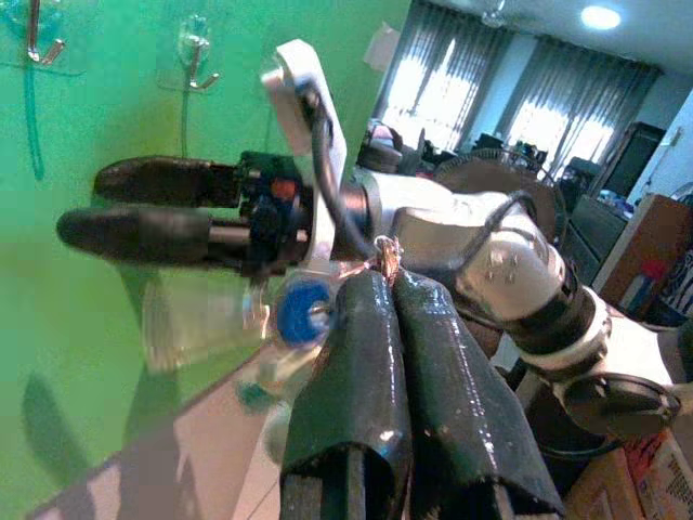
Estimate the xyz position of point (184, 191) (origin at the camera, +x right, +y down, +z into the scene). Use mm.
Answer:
(-99, -42, 264)

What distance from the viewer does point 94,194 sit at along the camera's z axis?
0.24 meters

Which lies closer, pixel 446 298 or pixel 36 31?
pixel 446 298

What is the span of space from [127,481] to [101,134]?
32.4cm

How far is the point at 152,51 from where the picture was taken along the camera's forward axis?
0.24 metres

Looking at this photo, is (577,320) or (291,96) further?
(577,320)

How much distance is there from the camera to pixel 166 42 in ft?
0.81

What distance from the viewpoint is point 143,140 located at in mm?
256

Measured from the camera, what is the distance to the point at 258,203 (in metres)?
0.23

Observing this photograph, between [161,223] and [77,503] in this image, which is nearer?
[161,223]

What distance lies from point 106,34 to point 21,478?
0.27m

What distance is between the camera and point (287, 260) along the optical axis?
9.11 inches

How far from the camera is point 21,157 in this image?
198 mm

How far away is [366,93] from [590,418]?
41.6 centimetres

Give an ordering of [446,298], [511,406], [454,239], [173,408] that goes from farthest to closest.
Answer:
[173,408] > [454,239] > [446,298] > [511,406]

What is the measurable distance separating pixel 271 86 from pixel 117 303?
0.573ft

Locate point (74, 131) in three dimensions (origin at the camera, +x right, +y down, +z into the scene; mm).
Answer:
(-136, -64, 217)

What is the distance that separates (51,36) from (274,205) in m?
0.12

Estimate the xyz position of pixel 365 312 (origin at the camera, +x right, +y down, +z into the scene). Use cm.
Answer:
(0.3, 0.8, 7.1)

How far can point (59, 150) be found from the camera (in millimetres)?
213

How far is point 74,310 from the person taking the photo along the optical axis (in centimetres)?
25.7

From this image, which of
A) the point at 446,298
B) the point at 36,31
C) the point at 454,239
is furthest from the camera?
the point at 454,239

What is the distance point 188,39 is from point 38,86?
0.09 metres
